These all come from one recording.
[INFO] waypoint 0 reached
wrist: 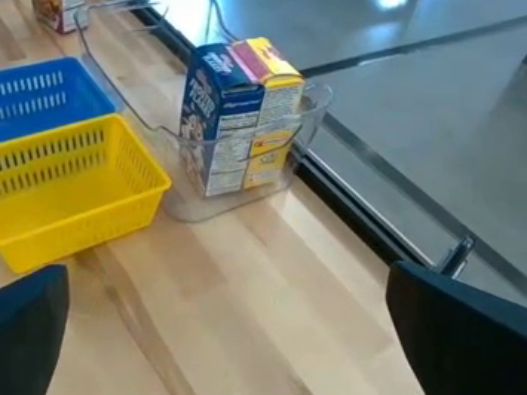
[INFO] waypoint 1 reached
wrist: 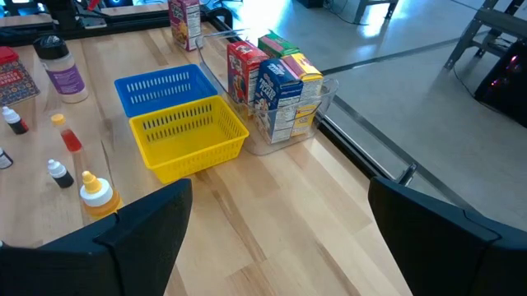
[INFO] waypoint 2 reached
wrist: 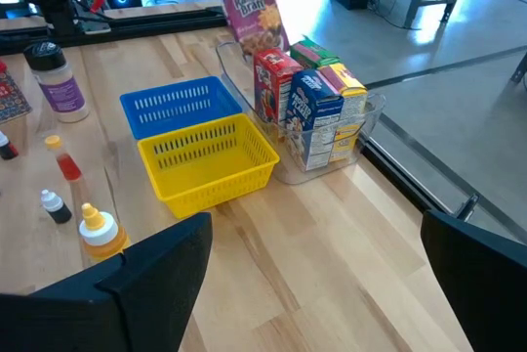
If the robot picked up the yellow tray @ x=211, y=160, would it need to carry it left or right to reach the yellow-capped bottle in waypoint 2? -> left
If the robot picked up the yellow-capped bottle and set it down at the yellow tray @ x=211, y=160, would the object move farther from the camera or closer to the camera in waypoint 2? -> farther
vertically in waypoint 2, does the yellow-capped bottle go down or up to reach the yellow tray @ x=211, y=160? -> up
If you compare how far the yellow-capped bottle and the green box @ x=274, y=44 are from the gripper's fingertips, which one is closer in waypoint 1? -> the yellow-capped bottle
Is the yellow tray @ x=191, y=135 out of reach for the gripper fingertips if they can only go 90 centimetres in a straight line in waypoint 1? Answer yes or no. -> no
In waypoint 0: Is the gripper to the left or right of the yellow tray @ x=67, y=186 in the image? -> right
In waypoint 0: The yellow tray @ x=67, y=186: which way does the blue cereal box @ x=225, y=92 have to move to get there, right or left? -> left
